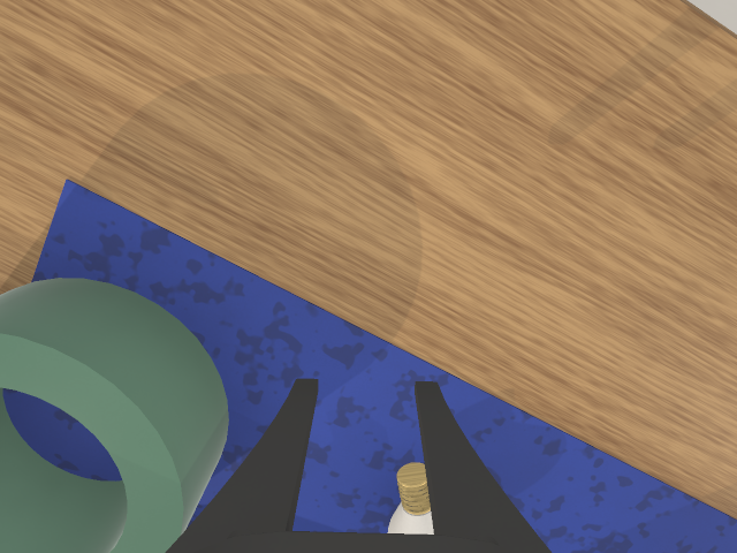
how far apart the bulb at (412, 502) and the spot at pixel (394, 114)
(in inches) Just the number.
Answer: 5.7
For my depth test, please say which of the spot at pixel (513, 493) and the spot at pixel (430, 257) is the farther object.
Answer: spot at pixel (513, 493)
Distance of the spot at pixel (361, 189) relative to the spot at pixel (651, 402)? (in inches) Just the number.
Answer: 5.7
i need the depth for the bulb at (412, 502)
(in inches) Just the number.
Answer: 7.2
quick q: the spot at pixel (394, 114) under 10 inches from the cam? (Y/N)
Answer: Y.
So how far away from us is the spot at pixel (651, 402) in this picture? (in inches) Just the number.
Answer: 7.6
